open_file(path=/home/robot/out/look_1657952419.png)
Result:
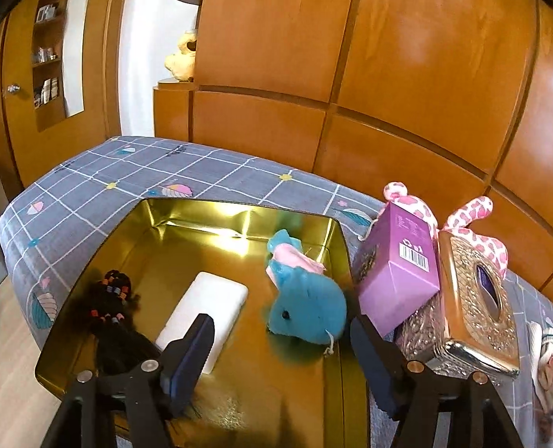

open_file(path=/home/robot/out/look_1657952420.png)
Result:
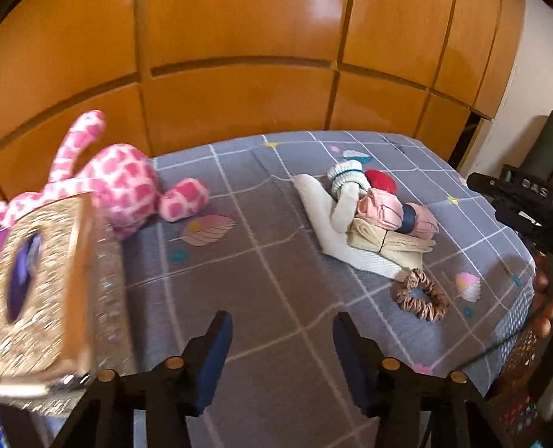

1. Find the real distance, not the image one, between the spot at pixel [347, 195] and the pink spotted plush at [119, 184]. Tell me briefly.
It's about 26.0 cm.
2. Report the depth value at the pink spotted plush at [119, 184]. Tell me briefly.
Maybe 19.3 cm.
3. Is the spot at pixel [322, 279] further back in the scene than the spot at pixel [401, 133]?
No
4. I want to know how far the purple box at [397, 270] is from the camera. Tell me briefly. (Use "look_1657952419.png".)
Estimated at 18.1 cm.
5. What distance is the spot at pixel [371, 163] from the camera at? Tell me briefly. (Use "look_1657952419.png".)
Its depth is about 49.3 cm.
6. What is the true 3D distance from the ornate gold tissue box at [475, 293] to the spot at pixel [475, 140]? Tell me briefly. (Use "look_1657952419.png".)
Around 38.2 cm, point to point.
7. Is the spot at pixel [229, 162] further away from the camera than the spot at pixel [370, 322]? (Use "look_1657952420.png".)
Yes
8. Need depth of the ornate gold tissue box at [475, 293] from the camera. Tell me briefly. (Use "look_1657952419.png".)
Around 15.9 cm.
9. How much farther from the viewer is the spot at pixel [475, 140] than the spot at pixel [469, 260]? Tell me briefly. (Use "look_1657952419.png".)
Just about 15.1 cm.
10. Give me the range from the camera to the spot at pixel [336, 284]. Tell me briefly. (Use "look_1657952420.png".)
The depth is 24.3 cm.
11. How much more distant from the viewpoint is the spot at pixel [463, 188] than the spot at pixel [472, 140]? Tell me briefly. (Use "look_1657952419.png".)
It's 5.8 cm farther away.
